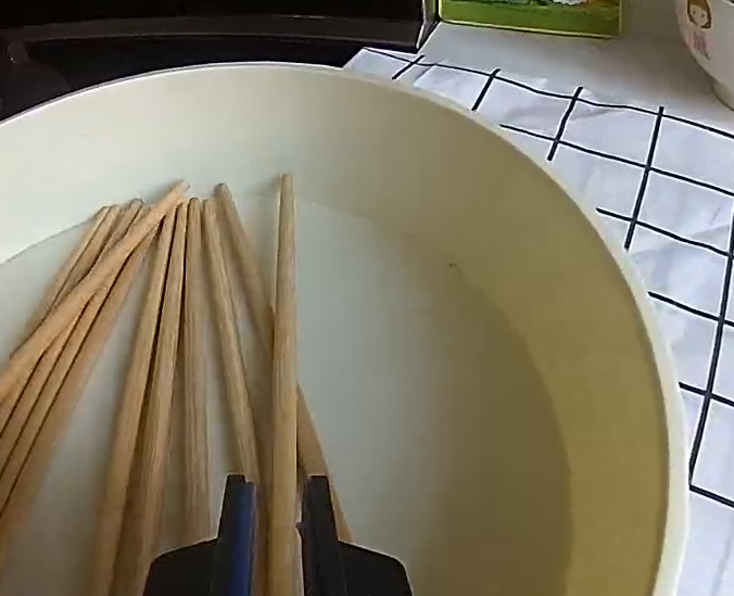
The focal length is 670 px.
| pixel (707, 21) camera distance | 30.1 cm. |
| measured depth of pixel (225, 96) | 24.0 cm. |
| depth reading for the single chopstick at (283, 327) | 21.0 cm. |
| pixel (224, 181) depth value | 26.4 cm. |
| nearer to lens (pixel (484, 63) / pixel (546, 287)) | Pixel (546, 287). |
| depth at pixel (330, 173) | 24.7 cm. |
